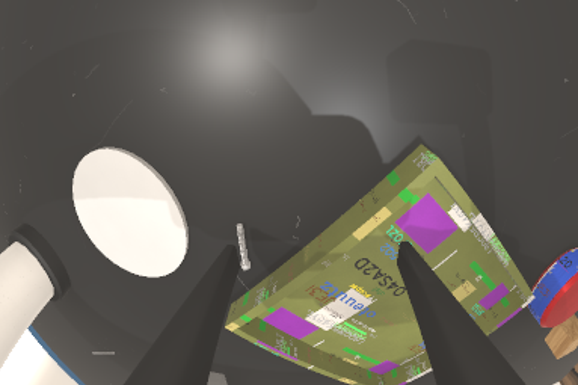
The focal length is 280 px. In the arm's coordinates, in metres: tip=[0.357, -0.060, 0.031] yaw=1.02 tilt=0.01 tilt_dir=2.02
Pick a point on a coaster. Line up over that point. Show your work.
Coaster: pixel (130, 212)
Going straight down, the gripper lands at: (317, 233)
Offset right in the image ≈ -0.123 m
Offset up in the image ≈ 0.013 m
Image right, in the arm's axes = (cos(yaw), sin(yaw)) = (cos(1.02), sin(1.02)) = (0.523, 0.852)
Image up, in the arm's axes = (-sin(yaw), cos(yaw)) = (-0.852, 0.523)
Move = offset right × image right + offset up × image up = -0.123 × (0.523, 0.852) + 0.013 × (-0.852, 0.523) = (-0.075, -0.098) m
Target = tip + move = (0.357, -0.060) + (-0.075, -0.098) = (0.282, -0.158) m
Length of the move = √((-0.075)² + (-0.098)²) = 0.123 m
Lined up to begin with (within 0.02 m)? 0.123 ≥ 0.02, so no
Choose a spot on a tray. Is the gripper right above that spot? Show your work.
Tray: pixel (365, 284)
Going straight down, the gripper lands at: (317, 233)
Offset right in the image ≈ 0.032 m
Offset up in the image ≈ -0.043 m
Image right, in the arm's axes = (cos(yaw), sin(yaw)) = (cos(1.02), sin(1.02)) = (0.523, 0.852)
Image up, in the arm's axes = (-sin(yaw), cos(yaw)) = (-0.852, 0.523)
Move = offset right × image right + offset up × image up = 0.032 × (0.523, 0.852) + (-0.043) × (-0.852, 0.523) = (0.053, 0.005) m
Target = tip + move = (0.357, -0.060) + (0.053, 0.005) = (0.410, -0.055) m
Length of the move = √(0.053² + 0.005²) = 0.053 m
Lined up (within 0.02 m)? 0.053 ≥ 0.02, so no
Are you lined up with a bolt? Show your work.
Bolt: pixel (243, 248)
Going straight down, the gripper lands at: (317, 233)
Offset right in the image ≈ -0.046 m
Offset up in the image ≈ -0.008 m
Image right, in the arm's axes = (cos(yaw), sin(yaw)) = (cos(1.02), sin(1.02)) = (0.523, 0.852)
Image up, in the arm's axes = (-sin(yaw), cos(yaw)) = (-0.852, 0.523)
Move = offset right × image right + offset up × image up = -0.046 × (0.523, 0.852) + (-0.008) × (-0.852, 0.523) = (-0.017, -0.043) m
Target = tip + move = (0.357, -0.060) + (-0.017, -0.043) = (0.340, -0.103) m
Length of the move = √((-0.017)² + (-0.043)²) = 0.046 m
Lined up (within 0.02 m)? 0.046 ≥ 0.02, so no
